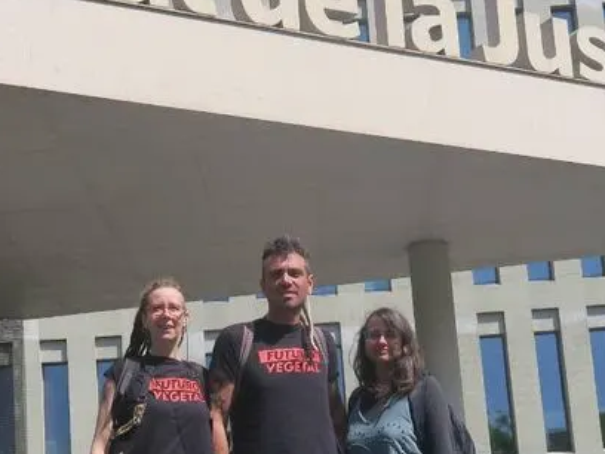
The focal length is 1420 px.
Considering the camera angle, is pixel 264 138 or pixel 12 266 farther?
pixel 12 266

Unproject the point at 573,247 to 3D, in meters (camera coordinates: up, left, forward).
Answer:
(-0.25, -3.25, 17.31)

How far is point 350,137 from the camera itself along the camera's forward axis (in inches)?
498

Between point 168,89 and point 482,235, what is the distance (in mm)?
6031

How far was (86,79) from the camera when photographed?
1128cm

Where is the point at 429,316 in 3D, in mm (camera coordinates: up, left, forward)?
(-1077, -1512, 17036)

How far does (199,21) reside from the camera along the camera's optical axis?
12.1 m

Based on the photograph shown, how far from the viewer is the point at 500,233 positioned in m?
16.6

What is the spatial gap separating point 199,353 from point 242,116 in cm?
2338

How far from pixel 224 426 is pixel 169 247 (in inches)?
425

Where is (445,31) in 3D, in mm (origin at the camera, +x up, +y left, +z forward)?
(1840, -1352, 13771)

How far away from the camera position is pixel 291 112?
40.2 feet

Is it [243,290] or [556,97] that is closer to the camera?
[556,97]

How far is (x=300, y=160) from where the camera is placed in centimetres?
1331

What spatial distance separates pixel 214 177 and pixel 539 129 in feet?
10.1

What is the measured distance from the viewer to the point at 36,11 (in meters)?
11.3

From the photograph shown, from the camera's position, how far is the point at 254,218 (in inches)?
600

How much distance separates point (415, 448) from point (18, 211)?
30.7 feet

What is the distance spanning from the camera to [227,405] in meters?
5.55

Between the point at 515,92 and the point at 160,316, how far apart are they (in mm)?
8532
